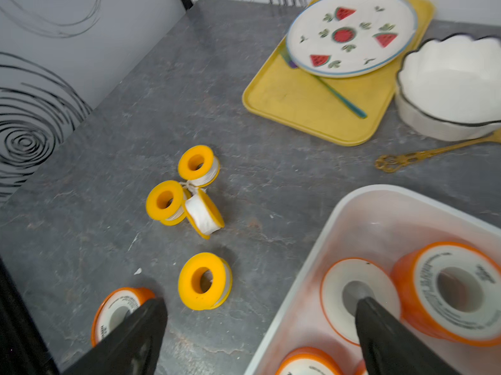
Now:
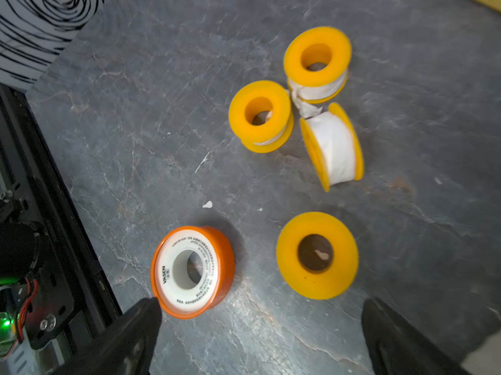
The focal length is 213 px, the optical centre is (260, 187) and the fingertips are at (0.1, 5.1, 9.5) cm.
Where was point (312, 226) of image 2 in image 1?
[198, 263]
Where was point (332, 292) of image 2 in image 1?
[212, 301]
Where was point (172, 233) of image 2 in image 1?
[108, 298]
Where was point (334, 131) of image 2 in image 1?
[196, 202]
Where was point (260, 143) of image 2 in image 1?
[169, 219]
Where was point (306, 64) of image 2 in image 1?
[193, 166]
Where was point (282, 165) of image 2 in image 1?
[186, 229]
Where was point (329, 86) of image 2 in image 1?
[206, 176]
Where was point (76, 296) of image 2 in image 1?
out of view
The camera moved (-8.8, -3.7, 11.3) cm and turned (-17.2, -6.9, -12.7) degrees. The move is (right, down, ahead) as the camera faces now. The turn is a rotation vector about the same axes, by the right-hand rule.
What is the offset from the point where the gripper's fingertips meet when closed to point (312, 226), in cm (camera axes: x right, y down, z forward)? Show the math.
Match in image 1: (198, 263)
Lens distortion: small
Without the rotation = (198, 263) rotated by (17.2, 6.9, 12.7) degrees = (220, 184)
Shift in x = 220 - 312 = -92 px
Pixels from centre = 220 - 260 = -40 px
Depth = (focal length * move right - pixels from centre * move ahead) / shift = (213 * (-8.8) - (-40) * 11.3) / (-92) = (-1874.4 - (-452)) / (-92) = -1422.4 / (-92) = 15.5 cm
Right of the camera = (x - centre x) * depth / focal length = (312 - 260) * 15.5 / 213 = 3.8 cm
Down from the camera = (y - centre y) * depth / focal length = (226 - 187) * 15.5 / 213 = 2.8 cm
From the fingertips = (right, down, depth) - fingertips = (3.8, 2.8, 15.5) - (0.1, 5.1, 9.5) = (3.7, -2.3, 6.0) cm
Between the fingers? no
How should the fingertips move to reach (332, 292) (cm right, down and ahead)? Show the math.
Match in image 1: (212, 301)
Lens distortion: small
Without the rotation = (212, 301) rotated by (17.2, 6.9, 12.7) degrees = (227, 218)
Shift in x = 227 - 332 = -105 px
Pixels from centre = 227 - 260 = -33 px
Depth = (focal length * move right - pixels from centre * move ahead) / shift = (213 * (-8.8) - (-33) * 11.3) / (-105) = (-1874.4 - (-372.9)) / (-105) = -1501.5 / (-105) = 14.3 cm
Right of the camera ~ 4.8 cm
Down from the camera ~ 6.6 cm
From the fingertips = (right, down, depth) - fingertips = (4.8, 6.6, 14.3) - (0.1, 5.1, 9.5) = (4.7, 1.5, 4.8) cm
Between the fingers? no
